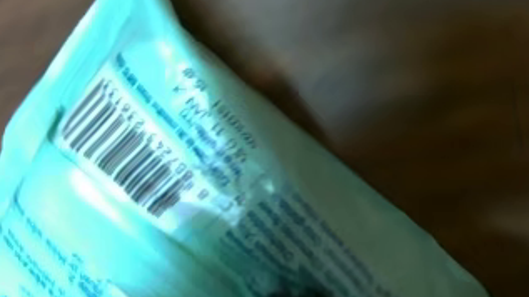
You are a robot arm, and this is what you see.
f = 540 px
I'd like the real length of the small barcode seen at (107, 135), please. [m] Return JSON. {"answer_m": 0.025}
